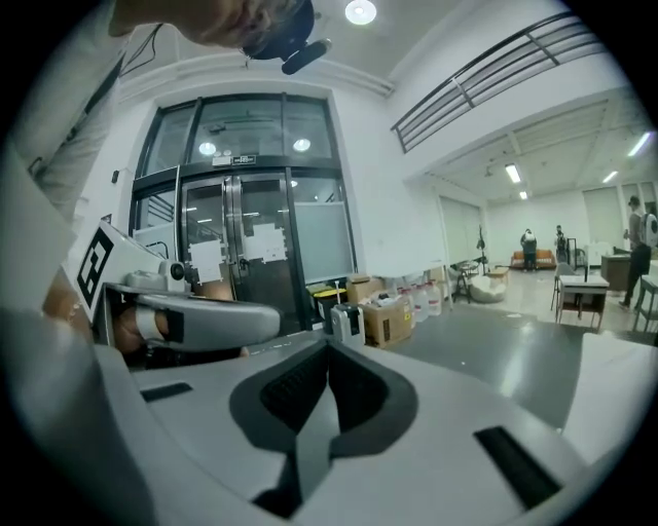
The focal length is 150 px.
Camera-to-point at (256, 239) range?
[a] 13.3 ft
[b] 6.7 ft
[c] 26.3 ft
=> b
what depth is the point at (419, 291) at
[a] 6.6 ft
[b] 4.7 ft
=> a
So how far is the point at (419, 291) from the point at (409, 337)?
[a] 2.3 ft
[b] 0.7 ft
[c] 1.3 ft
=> a
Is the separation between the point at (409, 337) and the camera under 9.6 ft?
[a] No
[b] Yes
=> b
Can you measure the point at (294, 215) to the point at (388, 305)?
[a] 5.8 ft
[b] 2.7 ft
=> a
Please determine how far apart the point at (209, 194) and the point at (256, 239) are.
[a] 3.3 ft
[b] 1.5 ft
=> a
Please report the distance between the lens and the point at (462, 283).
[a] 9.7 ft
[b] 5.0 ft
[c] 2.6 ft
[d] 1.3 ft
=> a
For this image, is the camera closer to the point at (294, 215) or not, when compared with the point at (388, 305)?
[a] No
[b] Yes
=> a
